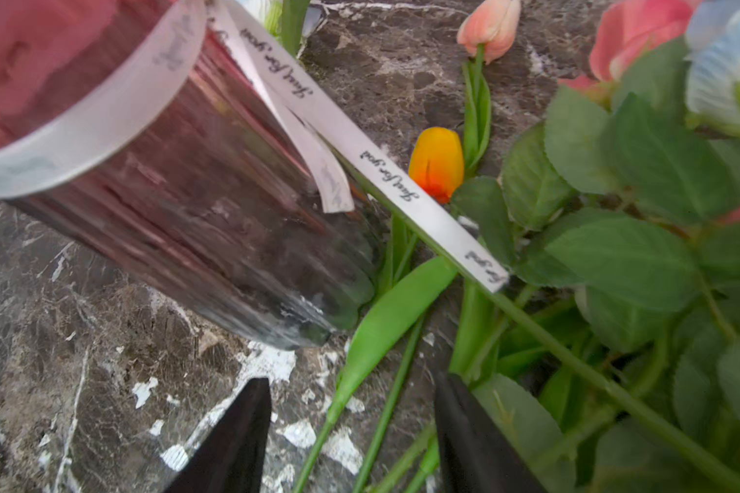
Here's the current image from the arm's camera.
Calculate the gripper-frame translation, excluding approach, that aligns the gripper with the orange-yellow tulip at (x=436, y=165). Answer in mm. Use signs: + is left and down.
Answer: (-52, -23)
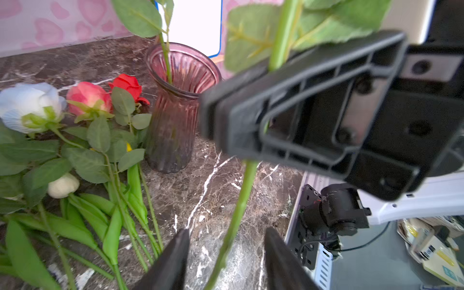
Calculate the gripper-frame translation, excluding approach, that aligns the gripper with the red rose at (x=126, y=82). Answer in mm. Use signs: + is left and down.
Answer: (+220, -41)
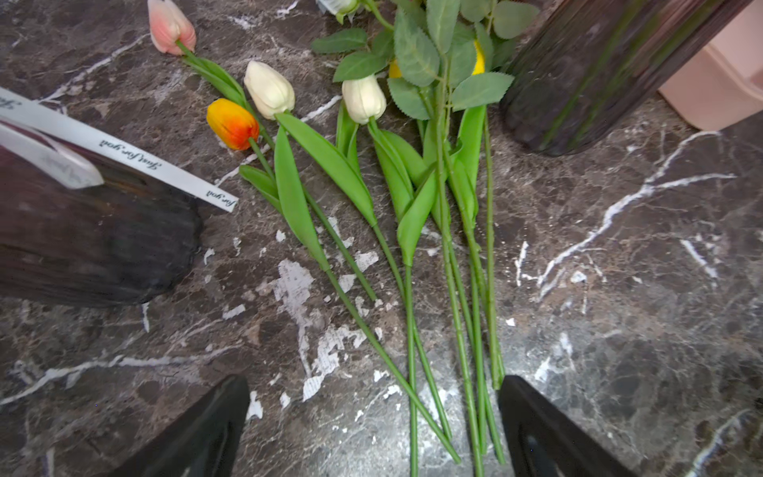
Calculate the gripper-frame translation, excluding approach, that aligns the gripper with the orange tulip at (x=231, y=121). Answer in mm. Positive means left and down.
Answer: (+117, -68)
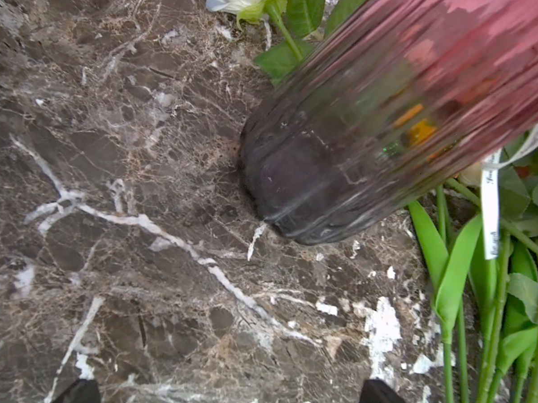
Calculate the gripper-frame translation, excluding approach, that aligns the gripper with the slim leaf at (x=305, y=9). Answer in mm. Use signs: + is left and down.
Answer: (-55, -119)
